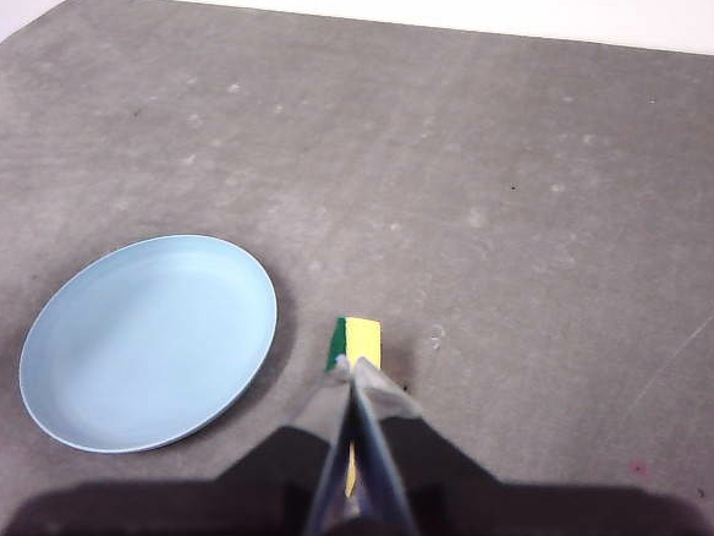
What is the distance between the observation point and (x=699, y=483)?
34.6 cm

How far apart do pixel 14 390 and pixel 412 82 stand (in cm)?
51.9

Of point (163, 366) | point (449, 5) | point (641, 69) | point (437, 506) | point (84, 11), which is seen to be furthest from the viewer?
point (84, 11)

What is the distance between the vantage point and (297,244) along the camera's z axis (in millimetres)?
510

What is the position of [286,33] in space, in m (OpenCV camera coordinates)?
(-0.098, -0.328, 0.774)

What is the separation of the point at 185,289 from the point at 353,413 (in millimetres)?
392

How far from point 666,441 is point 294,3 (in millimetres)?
731

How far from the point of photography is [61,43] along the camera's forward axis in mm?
812

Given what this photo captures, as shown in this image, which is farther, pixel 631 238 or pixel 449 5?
pixel 449 5

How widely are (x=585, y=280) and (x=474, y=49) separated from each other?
1.255 feet

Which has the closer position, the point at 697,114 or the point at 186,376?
the point at 186,376

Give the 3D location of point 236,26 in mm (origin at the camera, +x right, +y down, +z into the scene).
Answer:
(-174, -350, 801)

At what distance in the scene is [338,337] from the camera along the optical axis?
37.4cm

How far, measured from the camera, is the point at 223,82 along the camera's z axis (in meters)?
0.703

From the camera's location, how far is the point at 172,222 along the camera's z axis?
54.3 centimetres

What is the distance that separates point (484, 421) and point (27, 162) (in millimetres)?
570

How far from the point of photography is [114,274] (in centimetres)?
48.6

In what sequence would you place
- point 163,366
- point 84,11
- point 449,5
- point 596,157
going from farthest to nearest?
1. point 84,11
2. point 449,5
3. point 596,157
4. point 163,366

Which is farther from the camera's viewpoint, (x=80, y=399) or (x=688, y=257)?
(x=688, y=257)

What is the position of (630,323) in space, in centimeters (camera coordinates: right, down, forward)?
(20.8, 4.2, 42.3)

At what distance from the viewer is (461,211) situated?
0.519m

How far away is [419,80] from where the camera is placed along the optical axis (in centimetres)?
66.8

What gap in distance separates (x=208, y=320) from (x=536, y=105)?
1.380ft
